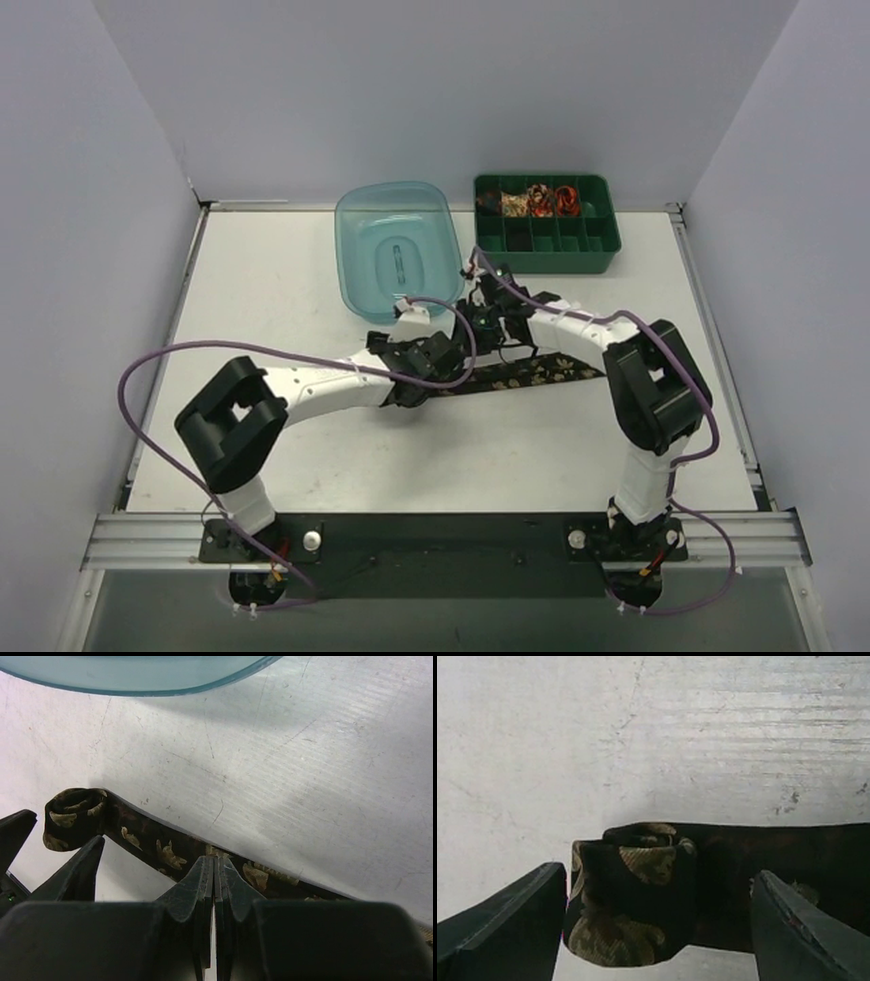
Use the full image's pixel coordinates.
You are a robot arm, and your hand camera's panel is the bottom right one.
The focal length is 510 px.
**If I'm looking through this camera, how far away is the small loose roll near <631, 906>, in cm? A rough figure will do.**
15cm.

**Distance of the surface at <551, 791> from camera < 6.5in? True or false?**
False.

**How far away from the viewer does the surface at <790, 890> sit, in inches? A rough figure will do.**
5in.

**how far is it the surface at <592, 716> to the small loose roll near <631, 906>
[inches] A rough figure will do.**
4in.

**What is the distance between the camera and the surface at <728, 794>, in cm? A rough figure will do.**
19cm.

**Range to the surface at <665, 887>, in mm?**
148mm.

